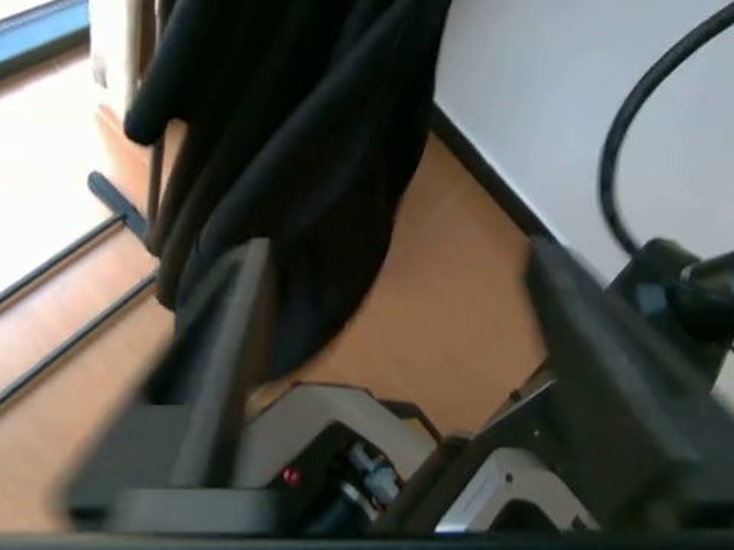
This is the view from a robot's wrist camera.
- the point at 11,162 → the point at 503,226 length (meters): 1.44
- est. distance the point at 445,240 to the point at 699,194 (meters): 0.70
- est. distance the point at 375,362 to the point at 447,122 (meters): 0.85
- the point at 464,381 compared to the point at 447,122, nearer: point at 464,381
